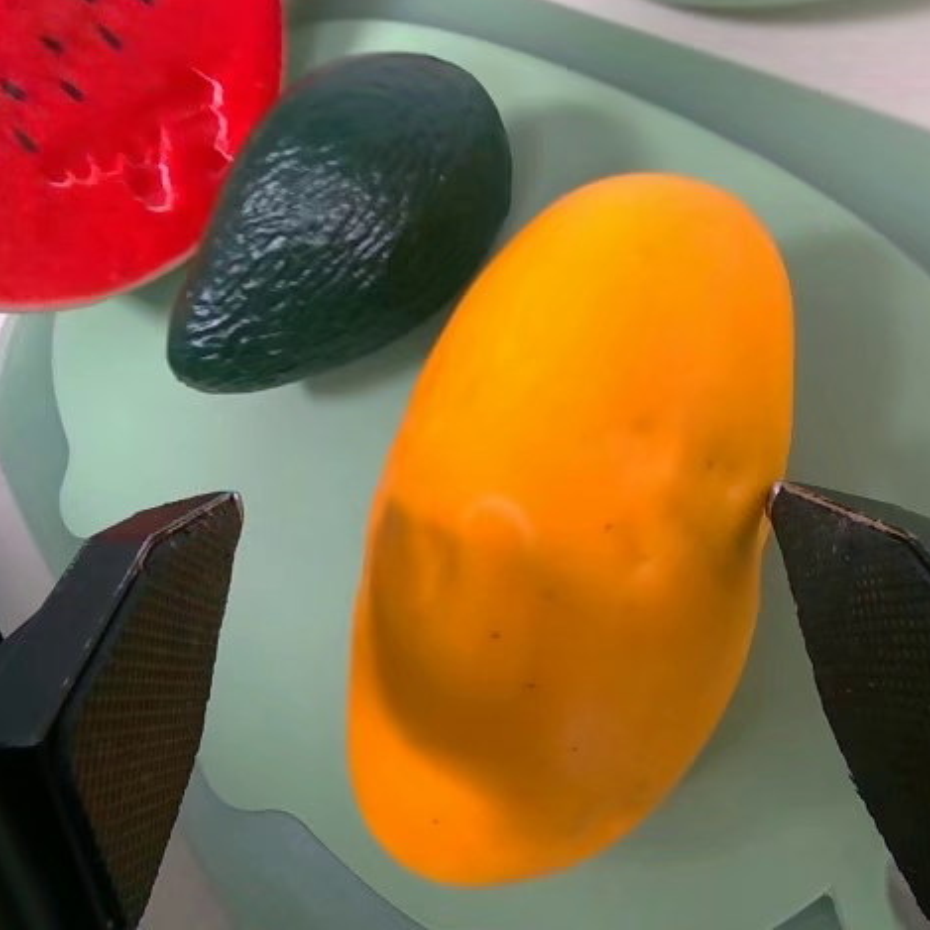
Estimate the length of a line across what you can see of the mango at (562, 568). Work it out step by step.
True size ≈ 9.6 cm
Edge pixels: (502, 881), (639, 175)
Apparent size = √((639 − 502)² + (881 − 175)²) = 719 px
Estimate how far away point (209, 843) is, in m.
0.176
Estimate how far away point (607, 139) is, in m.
0.180
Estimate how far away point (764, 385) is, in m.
0.099
